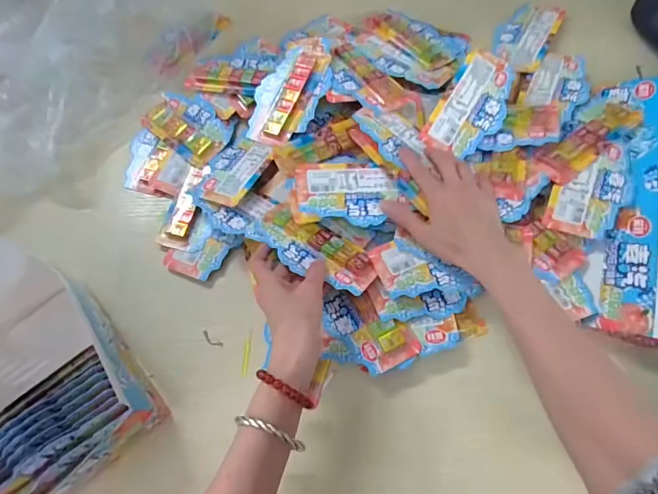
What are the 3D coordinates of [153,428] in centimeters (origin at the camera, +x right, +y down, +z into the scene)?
(-17.8, 18.4, 41.6)

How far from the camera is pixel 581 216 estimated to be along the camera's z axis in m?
0.461

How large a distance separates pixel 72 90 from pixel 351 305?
0.475 metres

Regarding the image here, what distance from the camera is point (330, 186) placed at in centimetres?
45.9

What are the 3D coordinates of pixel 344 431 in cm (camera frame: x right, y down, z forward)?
(1.6, 18.9, 42.1)

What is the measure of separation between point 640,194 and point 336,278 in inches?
14.24

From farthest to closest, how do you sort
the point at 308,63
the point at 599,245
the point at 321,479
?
the point at 308,63
the point at 599,245
the point at 321,479

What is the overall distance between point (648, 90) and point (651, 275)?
0.265 m

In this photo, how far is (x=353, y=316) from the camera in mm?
445

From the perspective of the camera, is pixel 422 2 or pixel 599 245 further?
pixel 422 2

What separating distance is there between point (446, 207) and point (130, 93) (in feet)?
1.662

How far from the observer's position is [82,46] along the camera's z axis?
571mm

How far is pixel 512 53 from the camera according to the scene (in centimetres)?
58.5

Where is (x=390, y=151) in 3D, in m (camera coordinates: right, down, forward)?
(0.072, -0.111, 0.477)

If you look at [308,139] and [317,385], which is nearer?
[317,385]

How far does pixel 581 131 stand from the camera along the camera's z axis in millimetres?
503

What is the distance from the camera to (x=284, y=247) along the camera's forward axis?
444 millimetres

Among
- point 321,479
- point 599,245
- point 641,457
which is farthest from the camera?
point 599,245

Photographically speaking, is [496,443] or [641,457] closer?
[641,457]

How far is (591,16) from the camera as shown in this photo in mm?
619

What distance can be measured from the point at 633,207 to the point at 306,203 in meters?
0.369

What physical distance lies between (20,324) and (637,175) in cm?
74.5

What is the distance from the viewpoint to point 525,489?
38.8cm
